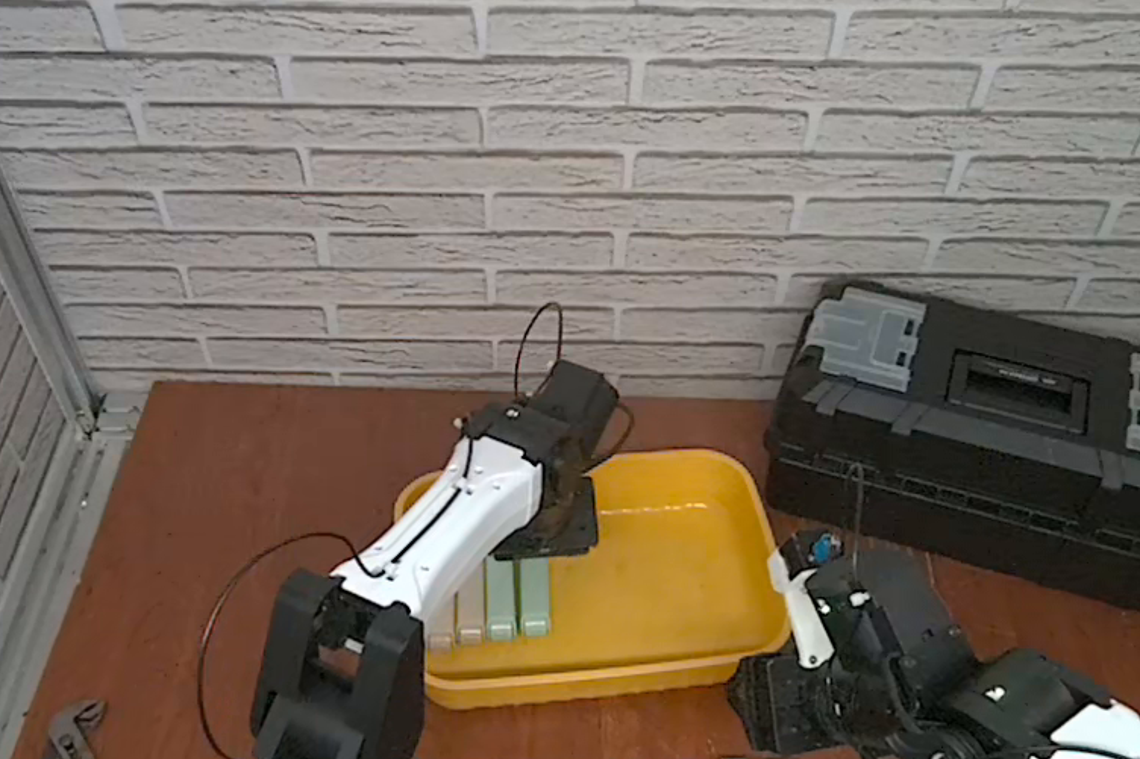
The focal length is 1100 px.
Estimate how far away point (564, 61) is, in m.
0.964
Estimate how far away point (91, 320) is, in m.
1.179
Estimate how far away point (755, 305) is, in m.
1.168
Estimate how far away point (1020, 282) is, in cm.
114.9
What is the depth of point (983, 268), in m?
1.135
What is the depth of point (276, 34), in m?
0.947
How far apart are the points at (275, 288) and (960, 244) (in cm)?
70.7
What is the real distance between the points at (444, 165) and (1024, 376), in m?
0.578
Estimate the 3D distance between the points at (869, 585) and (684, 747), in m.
0.394
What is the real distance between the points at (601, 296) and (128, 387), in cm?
54.6
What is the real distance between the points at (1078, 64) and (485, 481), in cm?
66.5
